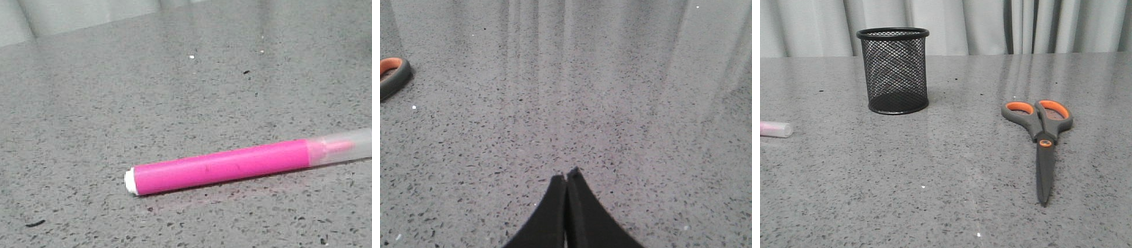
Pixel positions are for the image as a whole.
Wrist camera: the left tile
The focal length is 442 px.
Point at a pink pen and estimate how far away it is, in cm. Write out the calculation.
Position in the image: (241, 164)
Endpoints: (247, 148), (252, 177)
Span in the image = sqrt((252 - 247)^2 + (177 - 148)^2) = 29 px
True span: about 1.5 cm
Depth = focal length * true span / span in the image = 442 * 1.5 / 29 = 22.9 cm
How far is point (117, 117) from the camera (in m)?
0.326
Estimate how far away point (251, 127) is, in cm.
28.2
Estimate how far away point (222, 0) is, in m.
0.560
